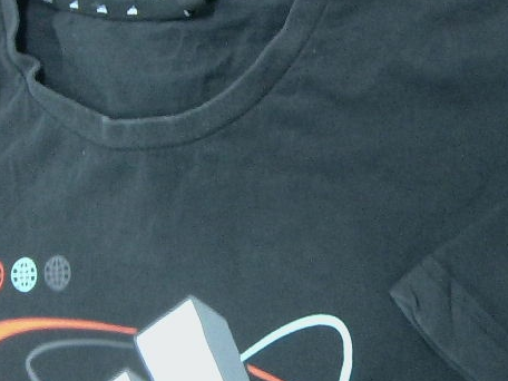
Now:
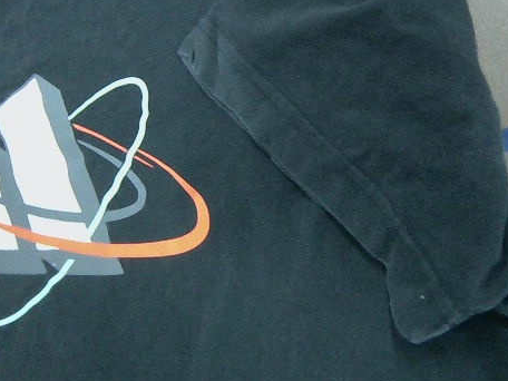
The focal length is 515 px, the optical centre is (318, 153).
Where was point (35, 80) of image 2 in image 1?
[190, 303]
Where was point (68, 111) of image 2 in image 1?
[239, 349]
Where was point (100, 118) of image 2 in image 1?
[285, 363]
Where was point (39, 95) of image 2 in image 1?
[198, 323]
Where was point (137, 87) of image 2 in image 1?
[335, 329]
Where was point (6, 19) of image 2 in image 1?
[149, 223]
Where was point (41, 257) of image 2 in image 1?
out of view
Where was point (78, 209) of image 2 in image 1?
out of view
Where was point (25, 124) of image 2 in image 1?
[180, 358]
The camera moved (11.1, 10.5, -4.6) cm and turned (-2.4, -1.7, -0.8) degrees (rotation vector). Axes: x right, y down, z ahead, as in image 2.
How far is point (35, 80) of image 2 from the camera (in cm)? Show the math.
Same point in image 1: (190, 303)
Lens distortion: small
With the camera's turn undone = (190, 303) rotated by (2.4, 1.7, 0.8) degrees = (206, 277)
Parallax in y = 277 - 80 = 197 px
Pixels from centre = 277 - 153 = 124 px
Depth = (focal length × move down - pixels from centre × move ahead) / parallax = (515 × 10.5 - 124 × (-4.6)) / 197 = (5407.5 - (-570.4)) / 197 = 5977.9 / 197 = 30.3 cm
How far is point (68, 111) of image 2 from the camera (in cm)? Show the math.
Same point in image 1: (239, 349)
Lens distortion: small
With the camera's turn undone = (239, 349) rotated by (2.4, 1.7, 0.8) degrees = (253, 323)
Parallax in y = 323 - 111 = 212 px
Pixels from centre = 323 - 153 = 170 px
Depth = (focal length × move down - pixels from centre × move ahead) / parallax = (515 × 10.5 - 170 × (-4.6)) / 212 = (5407.5 - (-782)) / 212 = 6189.5 / 212 = 29.2 cm
